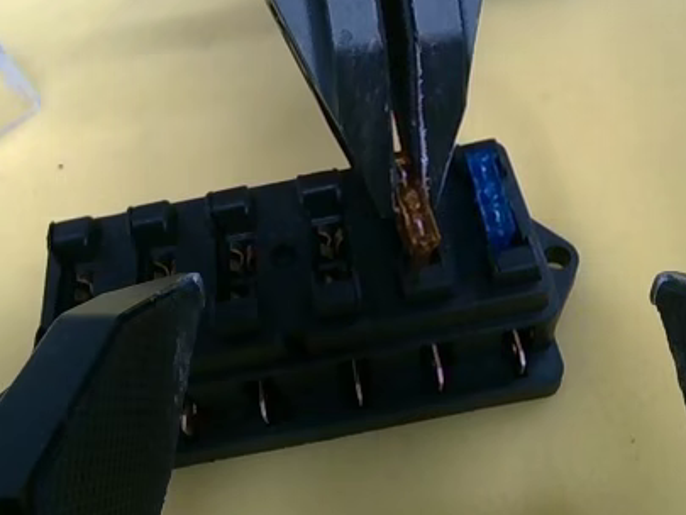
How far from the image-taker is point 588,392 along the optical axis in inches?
4.95

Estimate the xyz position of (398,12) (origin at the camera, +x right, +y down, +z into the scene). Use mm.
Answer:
(9, -40, 107)

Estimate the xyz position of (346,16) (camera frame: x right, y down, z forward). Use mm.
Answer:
(1, -37, 102)

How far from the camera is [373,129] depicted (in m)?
0.111

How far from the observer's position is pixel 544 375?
0.402ft

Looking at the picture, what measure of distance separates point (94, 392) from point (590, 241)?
0.109 metres

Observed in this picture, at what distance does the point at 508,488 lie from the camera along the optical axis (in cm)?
11.9

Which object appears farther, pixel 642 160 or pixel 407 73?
pixel 642 160

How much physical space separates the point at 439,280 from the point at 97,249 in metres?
0.069

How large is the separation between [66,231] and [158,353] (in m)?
0.061

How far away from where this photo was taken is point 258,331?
118mm

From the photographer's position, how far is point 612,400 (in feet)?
0.407

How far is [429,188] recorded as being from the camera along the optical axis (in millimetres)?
116

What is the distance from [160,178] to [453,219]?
0.261 ft

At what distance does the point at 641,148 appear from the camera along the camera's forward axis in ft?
0.501

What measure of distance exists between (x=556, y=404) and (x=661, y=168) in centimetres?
6.2

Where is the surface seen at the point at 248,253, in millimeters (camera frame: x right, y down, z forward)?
(-18, -1, 128)

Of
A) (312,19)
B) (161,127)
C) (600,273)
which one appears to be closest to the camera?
(312,19)

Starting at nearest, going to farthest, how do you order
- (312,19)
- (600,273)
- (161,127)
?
1. (312,19)
2. (600,273)
3. (161,127)

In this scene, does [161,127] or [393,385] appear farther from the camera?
[161,127]

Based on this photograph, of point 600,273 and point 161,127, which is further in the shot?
point 161,127

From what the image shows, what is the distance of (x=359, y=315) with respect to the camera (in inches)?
4.60

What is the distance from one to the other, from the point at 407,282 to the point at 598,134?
7.3cm
